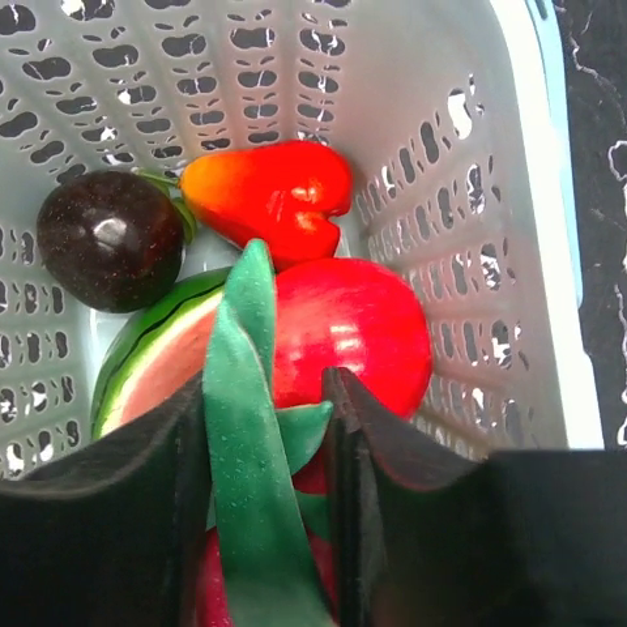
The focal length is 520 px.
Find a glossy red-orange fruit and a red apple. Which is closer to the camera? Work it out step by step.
Glossy red-orange fruit: pixel (276, 196), depth: about 21.8 cm
Red apple: pixel (359, 328), depth: about 18.2 cm
Comparison: 18.2 < 21.8
Closer: red apple
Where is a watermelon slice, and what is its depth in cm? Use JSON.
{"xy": [158, 359], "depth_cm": 21.4}
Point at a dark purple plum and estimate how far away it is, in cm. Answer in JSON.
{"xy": [111, 238], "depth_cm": 21.5}
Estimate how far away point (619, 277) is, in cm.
29.0
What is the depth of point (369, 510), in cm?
8.1
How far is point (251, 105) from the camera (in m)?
0.203
